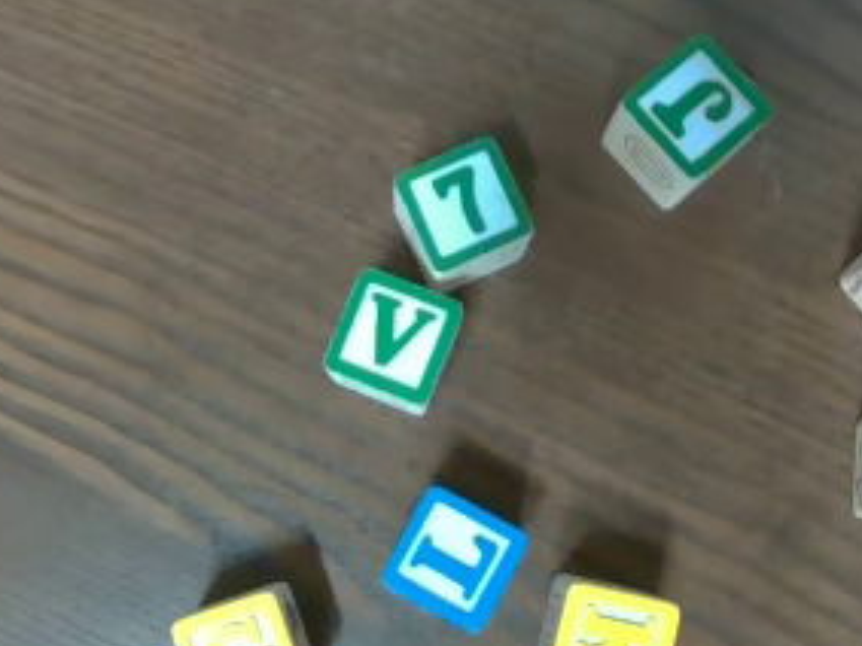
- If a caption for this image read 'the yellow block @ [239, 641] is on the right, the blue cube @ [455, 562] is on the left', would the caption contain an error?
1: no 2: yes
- 2: yes
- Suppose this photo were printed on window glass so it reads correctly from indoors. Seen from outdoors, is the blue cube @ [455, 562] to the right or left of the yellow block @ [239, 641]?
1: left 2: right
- 1: left
